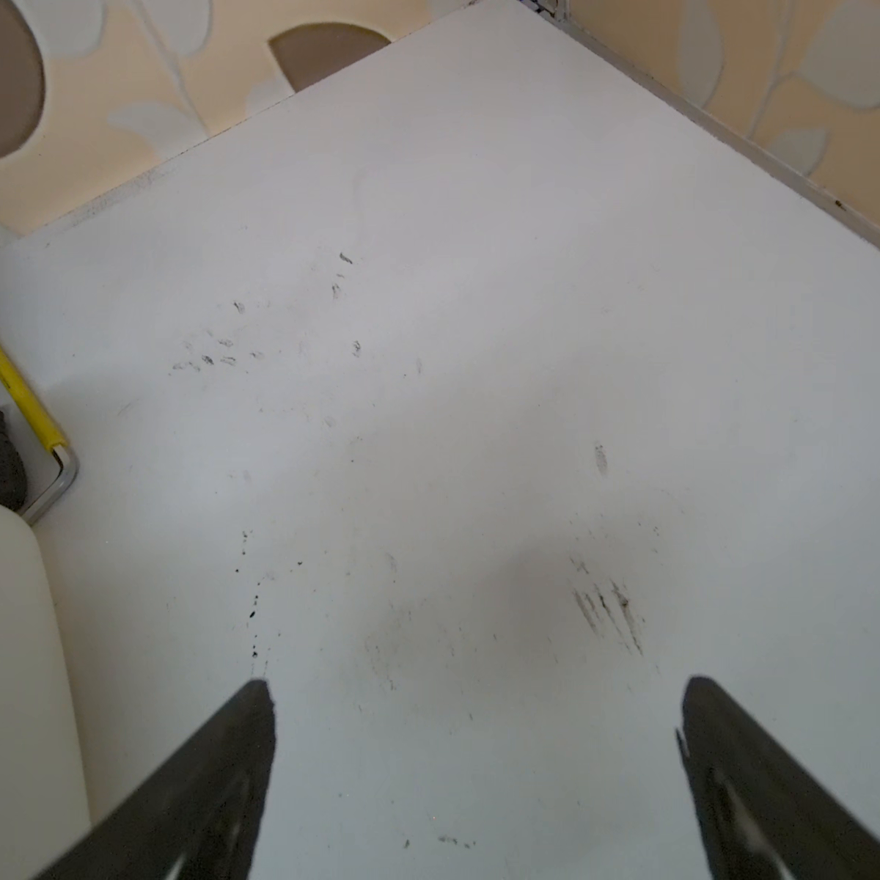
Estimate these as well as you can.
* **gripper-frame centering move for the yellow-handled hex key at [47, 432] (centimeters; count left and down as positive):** [24, 4]
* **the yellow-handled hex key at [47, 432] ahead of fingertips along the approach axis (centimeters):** 18
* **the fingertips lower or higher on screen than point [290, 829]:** higher
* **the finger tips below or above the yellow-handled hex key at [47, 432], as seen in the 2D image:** below
